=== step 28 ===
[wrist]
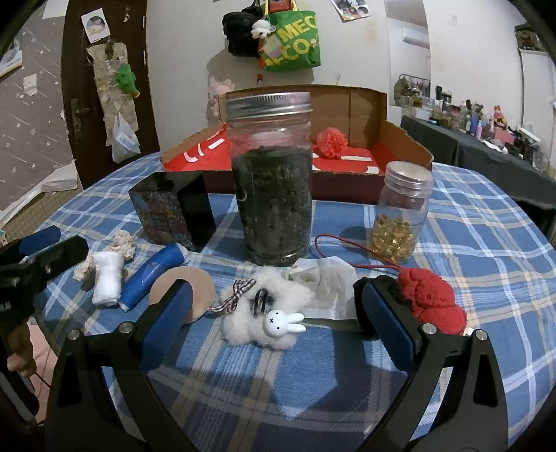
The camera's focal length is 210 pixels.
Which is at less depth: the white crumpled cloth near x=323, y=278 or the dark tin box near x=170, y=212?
the white crumpled cloth
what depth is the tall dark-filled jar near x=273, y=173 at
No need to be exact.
128mm
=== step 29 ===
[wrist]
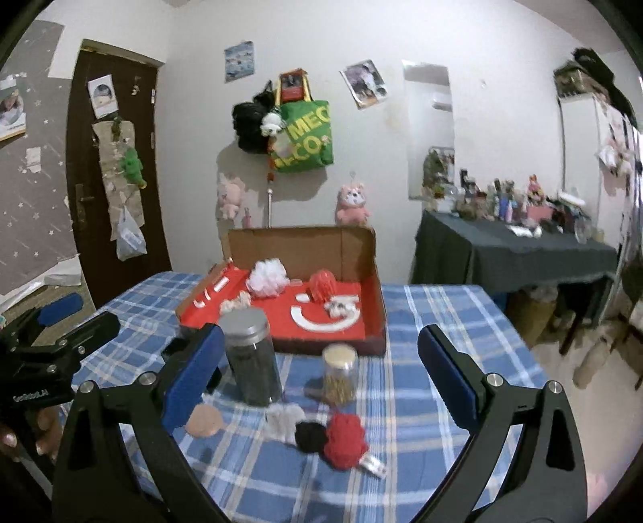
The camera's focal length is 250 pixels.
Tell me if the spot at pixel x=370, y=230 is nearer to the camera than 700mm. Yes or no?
yes
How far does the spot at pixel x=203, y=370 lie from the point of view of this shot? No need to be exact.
84mm
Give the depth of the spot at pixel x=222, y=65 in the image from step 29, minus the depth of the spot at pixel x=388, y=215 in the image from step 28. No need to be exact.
1047mm
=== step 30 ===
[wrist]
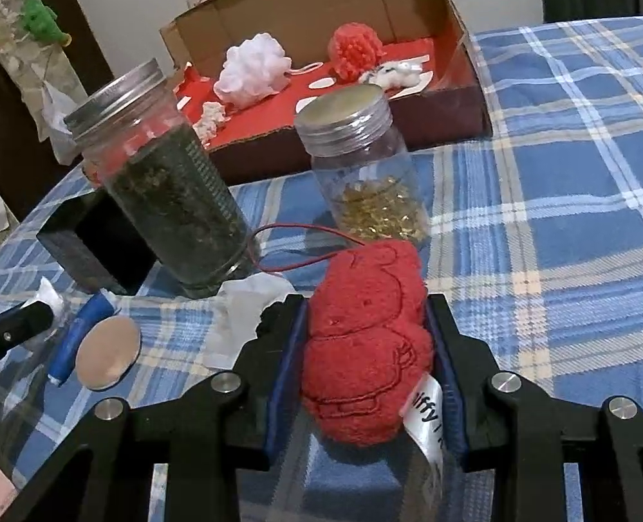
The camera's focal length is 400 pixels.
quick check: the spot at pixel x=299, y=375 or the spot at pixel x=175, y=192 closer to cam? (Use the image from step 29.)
the spot at pixel x=299, y=375
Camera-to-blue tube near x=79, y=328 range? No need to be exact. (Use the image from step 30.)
228mm
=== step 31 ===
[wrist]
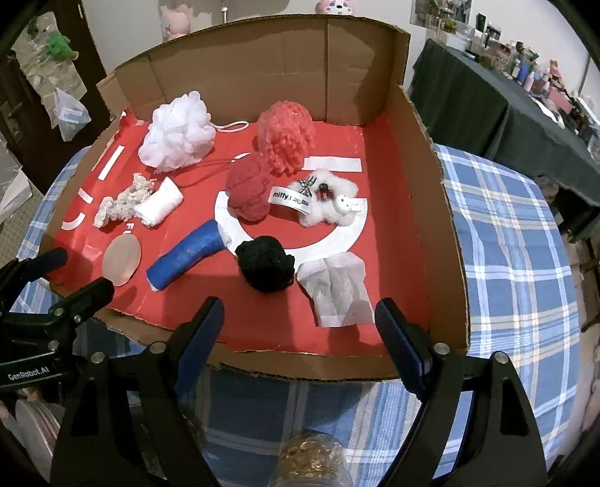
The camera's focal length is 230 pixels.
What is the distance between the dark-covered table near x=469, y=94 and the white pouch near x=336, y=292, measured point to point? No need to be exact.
765mm
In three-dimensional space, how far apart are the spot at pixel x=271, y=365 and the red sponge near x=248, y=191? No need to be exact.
124mm
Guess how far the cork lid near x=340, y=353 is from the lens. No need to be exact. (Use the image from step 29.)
266mm
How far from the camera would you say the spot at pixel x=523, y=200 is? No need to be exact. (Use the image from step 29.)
1074mm
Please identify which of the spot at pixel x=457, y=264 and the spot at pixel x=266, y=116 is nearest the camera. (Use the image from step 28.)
the spot at pixel x=266, y=116
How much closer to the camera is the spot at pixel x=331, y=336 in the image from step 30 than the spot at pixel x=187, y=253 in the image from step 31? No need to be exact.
55mm
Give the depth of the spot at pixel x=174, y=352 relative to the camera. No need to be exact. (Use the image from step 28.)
107mm
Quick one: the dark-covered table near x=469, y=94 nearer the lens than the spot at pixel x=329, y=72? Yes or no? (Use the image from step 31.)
no
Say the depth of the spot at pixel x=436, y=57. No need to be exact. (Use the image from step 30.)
351mm
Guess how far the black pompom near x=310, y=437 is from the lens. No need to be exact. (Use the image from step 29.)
209mm
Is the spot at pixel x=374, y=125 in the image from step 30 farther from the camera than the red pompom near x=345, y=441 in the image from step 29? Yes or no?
no
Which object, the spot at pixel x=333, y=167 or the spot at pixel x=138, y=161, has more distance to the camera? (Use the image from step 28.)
the spot at pixel x=138, y=161
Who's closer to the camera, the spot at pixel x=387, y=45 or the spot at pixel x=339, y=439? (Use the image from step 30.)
the spot at pixel x=339, y=439
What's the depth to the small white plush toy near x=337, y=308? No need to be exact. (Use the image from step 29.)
468mm
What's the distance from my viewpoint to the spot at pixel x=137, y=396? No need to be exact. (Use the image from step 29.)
52mm
